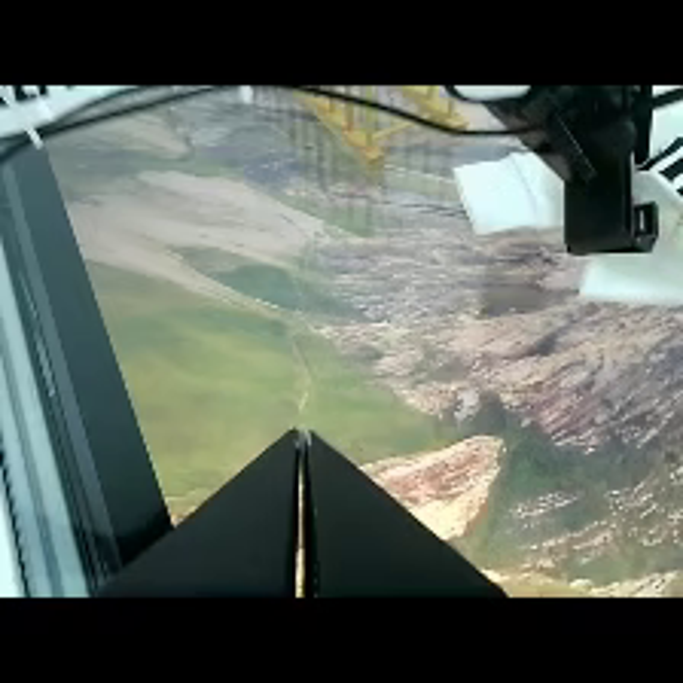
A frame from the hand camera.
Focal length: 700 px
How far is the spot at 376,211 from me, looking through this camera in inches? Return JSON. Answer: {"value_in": 28.2}
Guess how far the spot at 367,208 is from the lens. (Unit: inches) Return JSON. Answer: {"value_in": 28.4}
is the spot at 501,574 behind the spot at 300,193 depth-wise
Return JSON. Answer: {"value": false}
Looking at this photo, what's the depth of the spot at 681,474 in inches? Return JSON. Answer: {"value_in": 19.8}
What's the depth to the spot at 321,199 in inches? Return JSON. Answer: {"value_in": 29.0}
